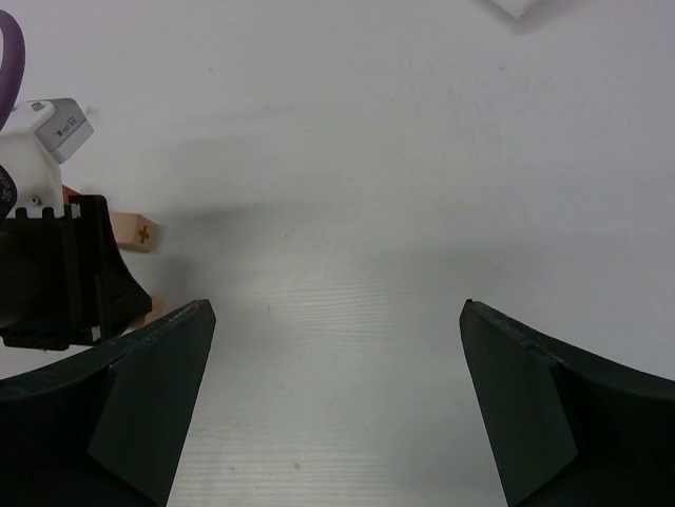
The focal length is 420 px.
Q1. Please tell me the depth of the point at (x=291, y=18) as seen from the camera.
A1. 18 inches

Q2. How far off is the point at (x=445, y=240) from the point at (x=492, y=60)?
A2. 8 inches

Q3. Let me know the depth of the point at (x=445, y=240).
A3. 14 inches

Q4. Range to the point at (x=559, y=256)?
A4. 14 inches

Q5. is the point at (x=244, y=463) closer than 29 inches to the camera
Return a boolean.
A5. true

Q6. Give the depth of the point at (x=492, y=60) relative to the camera.
A6. 16 inches

Q7. Need depth of the point at (x=329, y=464) from the camera.
A7. 13 inches

